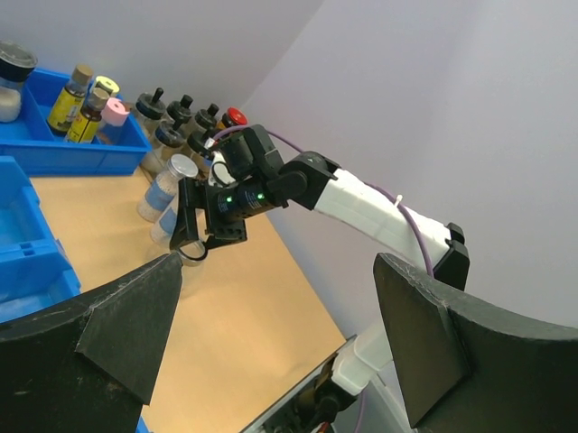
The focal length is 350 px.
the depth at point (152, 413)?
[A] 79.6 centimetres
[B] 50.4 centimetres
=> B
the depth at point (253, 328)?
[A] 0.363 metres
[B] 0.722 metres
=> B
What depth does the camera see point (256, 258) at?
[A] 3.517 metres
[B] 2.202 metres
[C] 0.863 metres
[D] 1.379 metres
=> C
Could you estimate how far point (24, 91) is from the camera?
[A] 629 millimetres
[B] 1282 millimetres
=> A
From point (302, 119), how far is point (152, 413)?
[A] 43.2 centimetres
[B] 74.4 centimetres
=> B
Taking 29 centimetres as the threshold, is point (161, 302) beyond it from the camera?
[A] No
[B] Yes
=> A
